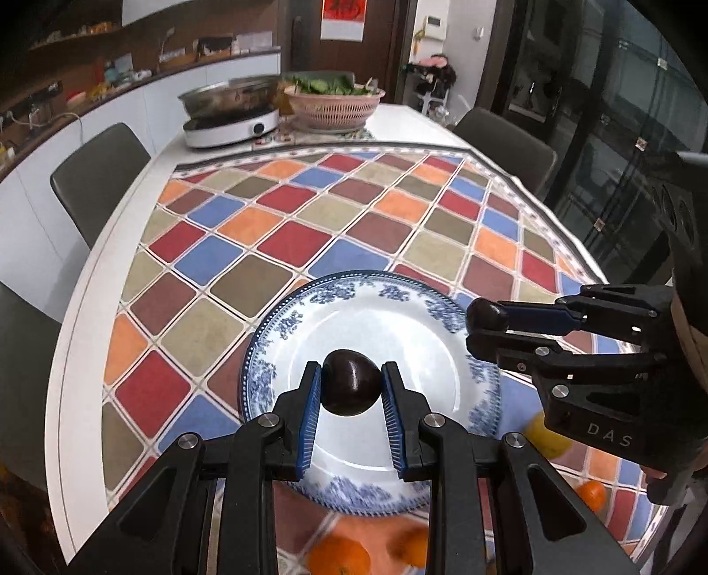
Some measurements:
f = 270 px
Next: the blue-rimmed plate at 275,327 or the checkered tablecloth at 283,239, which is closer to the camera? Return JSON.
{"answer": "blue-rimmed plate"}
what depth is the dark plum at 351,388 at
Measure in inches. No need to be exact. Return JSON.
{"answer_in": 4}
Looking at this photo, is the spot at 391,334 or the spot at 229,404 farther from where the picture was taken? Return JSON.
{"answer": "spot at 391,334"}
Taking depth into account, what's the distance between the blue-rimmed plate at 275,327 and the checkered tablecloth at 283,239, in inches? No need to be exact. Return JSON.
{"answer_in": 5}
